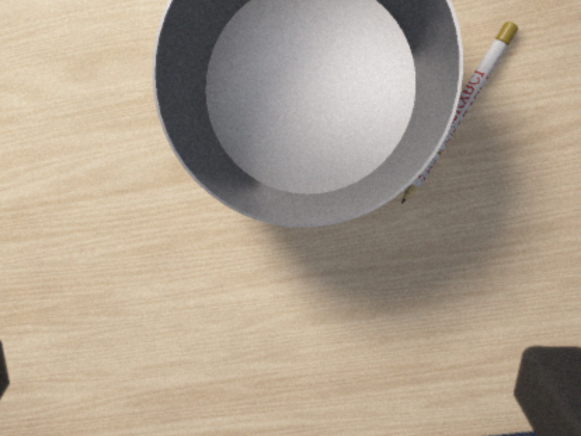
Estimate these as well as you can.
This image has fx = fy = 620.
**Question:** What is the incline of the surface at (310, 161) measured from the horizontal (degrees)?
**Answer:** 0

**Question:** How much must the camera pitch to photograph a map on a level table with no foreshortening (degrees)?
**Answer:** 7

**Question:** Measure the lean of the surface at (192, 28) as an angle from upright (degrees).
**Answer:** 6

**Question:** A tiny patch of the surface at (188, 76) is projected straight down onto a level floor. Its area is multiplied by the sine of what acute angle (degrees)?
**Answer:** 9

